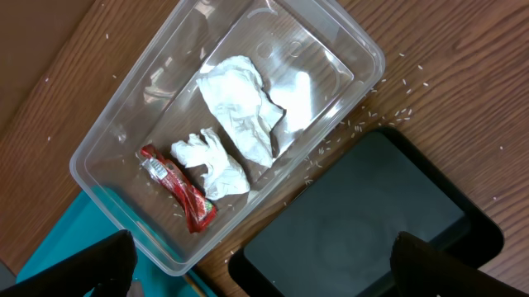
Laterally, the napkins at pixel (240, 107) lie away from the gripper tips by 2.8 cm to the left.
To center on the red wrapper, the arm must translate left.
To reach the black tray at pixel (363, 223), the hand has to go right.
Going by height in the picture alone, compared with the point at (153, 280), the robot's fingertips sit higher.
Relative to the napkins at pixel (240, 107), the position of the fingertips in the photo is lower.
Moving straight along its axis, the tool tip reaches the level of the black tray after 19.6 cm.
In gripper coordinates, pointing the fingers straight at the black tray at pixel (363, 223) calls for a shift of 12.6 cm to the right and 15.6 cm down.
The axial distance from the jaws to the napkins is 24.7 cm.
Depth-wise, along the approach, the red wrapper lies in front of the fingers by 23.8 cm.
